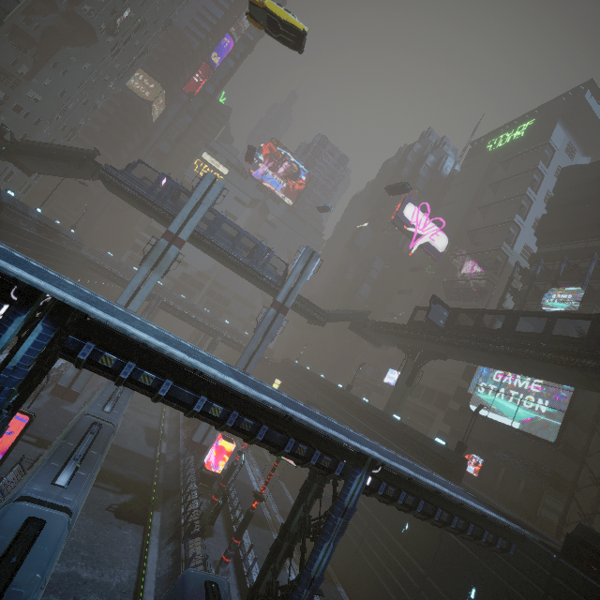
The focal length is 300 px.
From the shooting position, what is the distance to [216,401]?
11539mm

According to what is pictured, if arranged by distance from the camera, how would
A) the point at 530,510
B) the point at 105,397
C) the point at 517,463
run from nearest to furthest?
the point at 105,397
the point at 530,510
the point at 517,463

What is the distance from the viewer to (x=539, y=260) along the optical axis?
3684cm

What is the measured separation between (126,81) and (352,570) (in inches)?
3388

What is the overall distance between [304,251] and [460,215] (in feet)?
148

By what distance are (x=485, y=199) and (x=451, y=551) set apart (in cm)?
6177

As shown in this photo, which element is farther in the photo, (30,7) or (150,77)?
(150,77)

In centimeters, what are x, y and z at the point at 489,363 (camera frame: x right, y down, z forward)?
(1853, 618, 2928)

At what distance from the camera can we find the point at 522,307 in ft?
116

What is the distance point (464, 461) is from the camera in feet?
79.8

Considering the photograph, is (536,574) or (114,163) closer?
(536,574)

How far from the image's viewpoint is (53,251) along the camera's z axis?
129 ft

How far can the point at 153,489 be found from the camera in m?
24.9

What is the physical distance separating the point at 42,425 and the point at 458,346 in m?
36.7

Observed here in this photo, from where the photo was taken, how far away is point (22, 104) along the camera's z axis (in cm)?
4469

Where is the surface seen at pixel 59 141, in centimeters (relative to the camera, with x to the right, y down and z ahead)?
(-4116, -2720, 5134)

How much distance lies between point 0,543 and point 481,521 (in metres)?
20.7

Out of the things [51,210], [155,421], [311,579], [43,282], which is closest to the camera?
[43,282]

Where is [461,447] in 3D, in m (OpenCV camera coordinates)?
(13.91, 12.70, 25.80)

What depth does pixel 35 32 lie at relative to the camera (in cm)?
4516

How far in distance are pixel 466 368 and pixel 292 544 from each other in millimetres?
32369

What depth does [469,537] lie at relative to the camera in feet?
53.7

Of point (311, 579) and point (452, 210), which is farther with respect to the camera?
point (452, 210)
